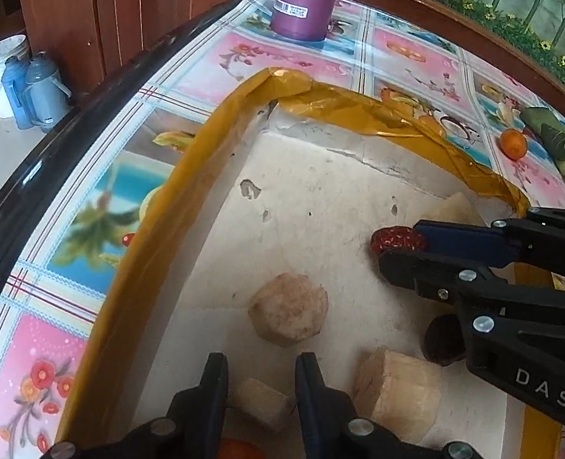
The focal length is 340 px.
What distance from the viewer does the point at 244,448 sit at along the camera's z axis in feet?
0.287

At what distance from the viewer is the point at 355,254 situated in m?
0.164

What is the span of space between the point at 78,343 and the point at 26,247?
60 mm

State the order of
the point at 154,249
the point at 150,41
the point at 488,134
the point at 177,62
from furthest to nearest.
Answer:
the point at 150,41, the point at 488,134, the point at 177,62, the point at 154,249

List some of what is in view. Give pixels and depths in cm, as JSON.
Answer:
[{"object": "pale beige chunk", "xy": [262, 403], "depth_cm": 10.6}, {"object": "white foam tray", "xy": [320, 185], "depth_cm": 18.3}, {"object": "pale block", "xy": [398, 395], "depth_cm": 9.9}]

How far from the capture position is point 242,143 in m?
0.163

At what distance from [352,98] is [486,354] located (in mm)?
142

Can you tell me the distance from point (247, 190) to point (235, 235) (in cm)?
2.8

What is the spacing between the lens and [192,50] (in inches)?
9.69

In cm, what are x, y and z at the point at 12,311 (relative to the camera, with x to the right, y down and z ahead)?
(-12.2, 3.3, 11.2)

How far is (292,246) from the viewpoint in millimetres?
158

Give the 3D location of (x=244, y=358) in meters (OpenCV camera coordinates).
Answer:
(-0.015, 0.051, 0.125)

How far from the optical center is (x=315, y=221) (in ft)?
0.556

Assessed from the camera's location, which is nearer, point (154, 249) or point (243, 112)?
point (154, 249)

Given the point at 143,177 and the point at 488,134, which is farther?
the point at 488,134

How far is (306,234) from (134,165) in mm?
101

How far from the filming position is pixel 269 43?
0.294 m

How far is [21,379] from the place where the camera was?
97mm
